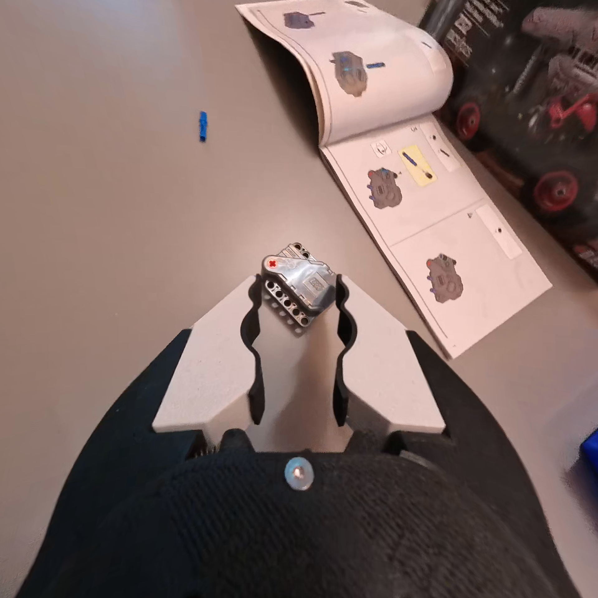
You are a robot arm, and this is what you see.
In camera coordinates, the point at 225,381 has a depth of 7 centimeters.
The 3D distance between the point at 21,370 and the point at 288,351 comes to 15 centimeters.
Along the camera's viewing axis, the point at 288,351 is 17 centimeters out.
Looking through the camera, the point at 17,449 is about 13 centimeters away.
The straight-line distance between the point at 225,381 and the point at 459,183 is 26 centimeters.
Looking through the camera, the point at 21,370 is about 14 centimeters away.
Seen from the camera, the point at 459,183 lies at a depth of 23 centimeters.
